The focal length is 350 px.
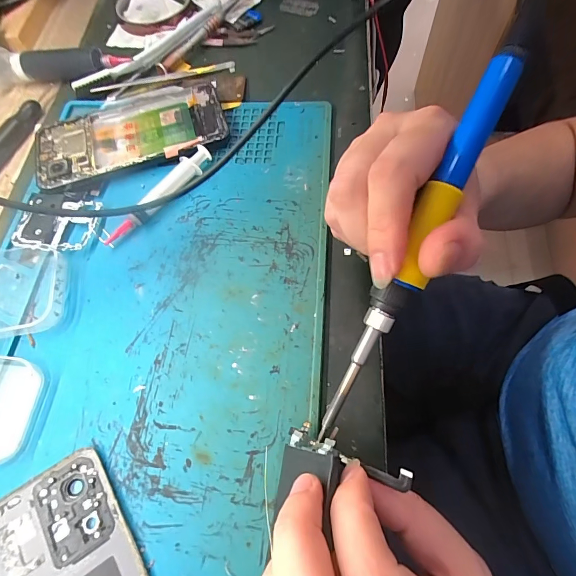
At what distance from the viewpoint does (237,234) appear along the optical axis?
26.4 centimetres

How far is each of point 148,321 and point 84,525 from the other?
0.389 feet

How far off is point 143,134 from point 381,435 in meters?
0.297

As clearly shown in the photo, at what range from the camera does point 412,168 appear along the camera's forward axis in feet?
0.474

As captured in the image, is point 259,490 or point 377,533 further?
point 259,490

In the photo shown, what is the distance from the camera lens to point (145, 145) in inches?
11.68

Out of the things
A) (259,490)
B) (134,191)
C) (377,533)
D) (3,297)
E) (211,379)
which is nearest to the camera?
(377,533)

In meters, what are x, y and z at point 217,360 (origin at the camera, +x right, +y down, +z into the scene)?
(-0.045, 0.047, 0.228)

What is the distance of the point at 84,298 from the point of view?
0.827 feet

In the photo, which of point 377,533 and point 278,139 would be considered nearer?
point 377,533

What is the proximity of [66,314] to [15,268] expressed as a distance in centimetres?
5.8

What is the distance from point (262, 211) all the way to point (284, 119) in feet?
0.315

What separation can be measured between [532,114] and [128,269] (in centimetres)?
119.8

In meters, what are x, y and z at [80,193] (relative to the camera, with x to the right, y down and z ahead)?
(-0.166, -0.076, 0.283)

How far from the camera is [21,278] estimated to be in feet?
0.843

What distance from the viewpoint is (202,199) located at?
0.279 metres

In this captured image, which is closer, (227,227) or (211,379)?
(211,379)

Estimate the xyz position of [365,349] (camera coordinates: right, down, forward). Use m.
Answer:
(0.037, 0.029, 0.169)

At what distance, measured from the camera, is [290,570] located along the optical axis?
0.113 metres

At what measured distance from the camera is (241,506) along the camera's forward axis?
19.4cm

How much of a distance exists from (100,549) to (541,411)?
13.77 inches

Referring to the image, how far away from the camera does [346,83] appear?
12.52 inches

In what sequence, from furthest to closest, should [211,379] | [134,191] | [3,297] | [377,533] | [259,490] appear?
[134,191] > [3,297] > [211,379] > [259,490] > [377,533]
